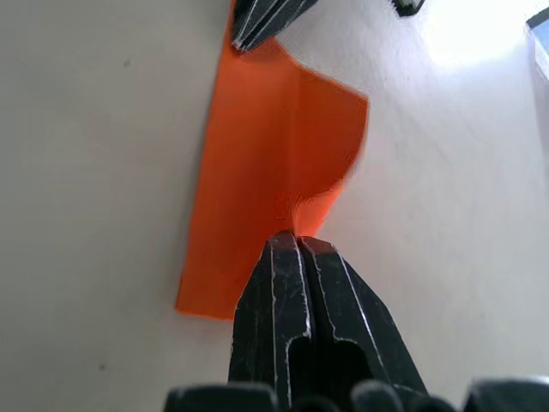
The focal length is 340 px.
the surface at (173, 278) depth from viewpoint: 0.10 meters
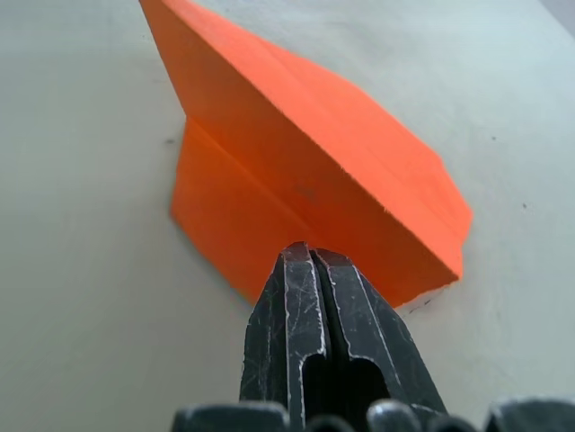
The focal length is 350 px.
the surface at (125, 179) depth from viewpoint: 0.12 meters
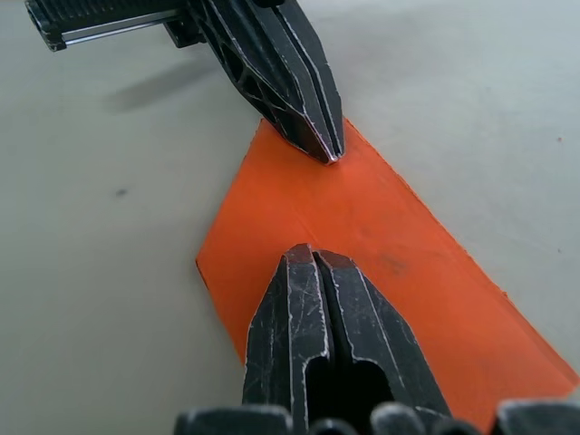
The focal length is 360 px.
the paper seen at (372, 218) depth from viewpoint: 0.11 meters
